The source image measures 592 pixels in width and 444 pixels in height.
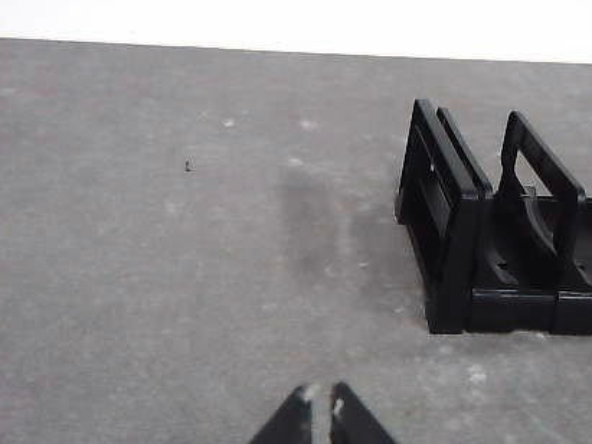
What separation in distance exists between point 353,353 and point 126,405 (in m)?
0.104

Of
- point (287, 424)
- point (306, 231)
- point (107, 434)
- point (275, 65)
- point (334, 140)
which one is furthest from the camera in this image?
point (275, 65)

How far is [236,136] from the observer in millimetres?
517

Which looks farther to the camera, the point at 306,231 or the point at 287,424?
the point at 306,231

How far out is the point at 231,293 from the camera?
0.342 meters

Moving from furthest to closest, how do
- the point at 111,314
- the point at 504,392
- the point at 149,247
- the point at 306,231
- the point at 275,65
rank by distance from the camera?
the point at 275,65 > the point at 306,231 > the point at 149,247 > the point at 111,314 > the point at 504,392

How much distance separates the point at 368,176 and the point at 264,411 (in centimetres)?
23.7

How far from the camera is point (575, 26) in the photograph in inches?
28.76

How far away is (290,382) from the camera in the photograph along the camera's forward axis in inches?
11.31

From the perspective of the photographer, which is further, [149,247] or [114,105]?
[114,105]

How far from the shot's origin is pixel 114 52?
2.214 feet

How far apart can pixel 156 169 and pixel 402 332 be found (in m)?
0.223

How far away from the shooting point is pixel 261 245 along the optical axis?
38.2 cm

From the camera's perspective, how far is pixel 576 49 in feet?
2.439

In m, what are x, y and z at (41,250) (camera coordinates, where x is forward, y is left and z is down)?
(0.367, 0.140, 0.016)

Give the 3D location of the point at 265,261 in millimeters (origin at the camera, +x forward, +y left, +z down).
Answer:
(369, 17, 22)

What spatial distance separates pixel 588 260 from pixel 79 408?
0.946 feet

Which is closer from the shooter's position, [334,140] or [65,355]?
[65,355]

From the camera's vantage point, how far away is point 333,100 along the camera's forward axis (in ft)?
1.962

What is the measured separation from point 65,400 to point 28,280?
0.092 meters

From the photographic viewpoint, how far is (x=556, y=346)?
0.317m

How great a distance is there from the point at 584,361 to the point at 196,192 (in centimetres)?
25.4

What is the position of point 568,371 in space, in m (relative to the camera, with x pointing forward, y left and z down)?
(0.303, -0.129, 0.071)
